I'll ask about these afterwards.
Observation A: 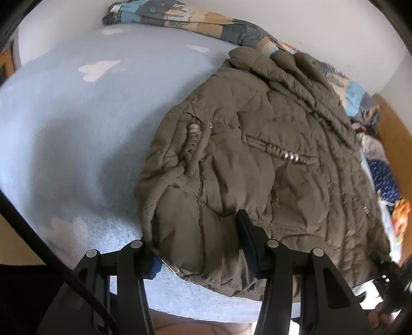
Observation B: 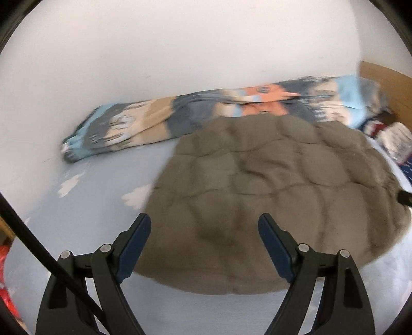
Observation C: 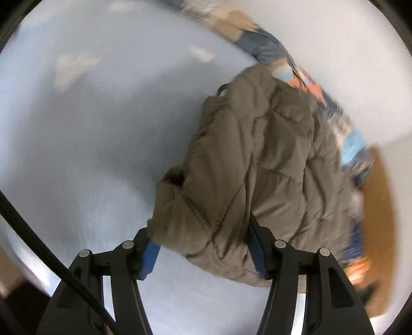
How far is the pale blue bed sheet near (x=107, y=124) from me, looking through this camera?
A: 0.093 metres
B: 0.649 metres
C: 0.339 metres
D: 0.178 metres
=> D
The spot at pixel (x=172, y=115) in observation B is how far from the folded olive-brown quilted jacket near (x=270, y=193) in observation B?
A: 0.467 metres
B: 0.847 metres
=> A
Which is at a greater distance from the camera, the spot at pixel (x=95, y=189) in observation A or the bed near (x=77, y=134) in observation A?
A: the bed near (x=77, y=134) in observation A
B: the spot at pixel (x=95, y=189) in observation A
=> A
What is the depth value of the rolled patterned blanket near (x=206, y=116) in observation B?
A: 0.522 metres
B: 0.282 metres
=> A
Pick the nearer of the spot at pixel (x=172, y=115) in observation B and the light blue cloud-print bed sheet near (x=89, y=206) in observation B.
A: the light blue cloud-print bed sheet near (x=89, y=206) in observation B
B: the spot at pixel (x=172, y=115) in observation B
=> A
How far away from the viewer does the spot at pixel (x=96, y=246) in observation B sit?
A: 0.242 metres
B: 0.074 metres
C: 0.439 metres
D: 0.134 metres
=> A
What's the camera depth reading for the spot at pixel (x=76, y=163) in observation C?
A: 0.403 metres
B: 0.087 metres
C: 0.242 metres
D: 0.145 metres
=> D
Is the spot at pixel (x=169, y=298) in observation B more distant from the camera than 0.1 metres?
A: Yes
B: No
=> A
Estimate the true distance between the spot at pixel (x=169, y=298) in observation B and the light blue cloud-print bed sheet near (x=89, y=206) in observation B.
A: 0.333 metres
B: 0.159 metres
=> A
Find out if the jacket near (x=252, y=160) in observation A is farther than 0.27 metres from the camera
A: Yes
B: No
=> B
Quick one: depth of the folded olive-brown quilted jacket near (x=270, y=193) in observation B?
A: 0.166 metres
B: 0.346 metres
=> A
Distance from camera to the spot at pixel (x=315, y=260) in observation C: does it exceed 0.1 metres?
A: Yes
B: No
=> B
